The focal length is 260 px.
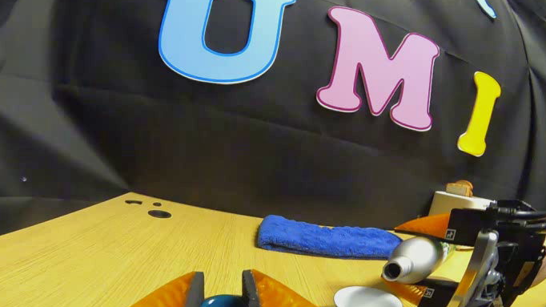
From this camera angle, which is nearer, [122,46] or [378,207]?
[122,46]

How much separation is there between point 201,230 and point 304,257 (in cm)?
21.8

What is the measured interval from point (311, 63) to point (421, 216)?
2.006 feet

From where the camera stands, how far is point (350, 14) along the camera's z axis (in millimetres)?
576

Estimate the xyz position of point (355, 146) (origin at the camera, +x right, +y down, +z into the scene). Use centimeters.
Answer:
(21.2, -2.1, 63.6)

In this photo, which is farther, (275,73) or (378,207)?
(378,207)

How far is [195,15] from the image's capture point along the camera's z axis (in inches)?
20.43

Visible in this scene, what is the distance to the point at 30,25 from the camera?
1.109ft

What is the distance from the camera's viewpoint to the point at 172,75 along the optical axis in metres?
0.55

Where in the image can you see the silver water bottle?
[412,259]

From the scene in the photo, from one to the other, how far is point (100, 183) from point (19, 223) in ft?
0.89

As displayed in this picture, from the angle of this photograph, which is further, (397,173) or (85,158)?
(397,173)

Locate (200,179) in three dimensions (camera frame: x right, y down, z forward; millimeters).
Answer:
(-182, 76, 625)

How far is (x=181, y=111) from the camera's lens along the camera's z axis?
57.4 centimetres

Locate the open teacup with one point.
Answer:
(367, 304)

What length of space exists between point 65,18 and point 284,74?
617mm

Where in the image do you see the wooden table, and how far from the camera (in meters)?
(65,270), 0.193 meters

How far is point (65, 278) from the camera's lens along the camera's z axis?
179mm

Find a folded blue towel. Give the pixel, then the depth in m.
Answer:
[327,238], 0.512 m

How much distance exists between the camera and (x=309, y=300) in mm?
288

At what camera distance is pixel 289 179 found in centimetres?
64.1
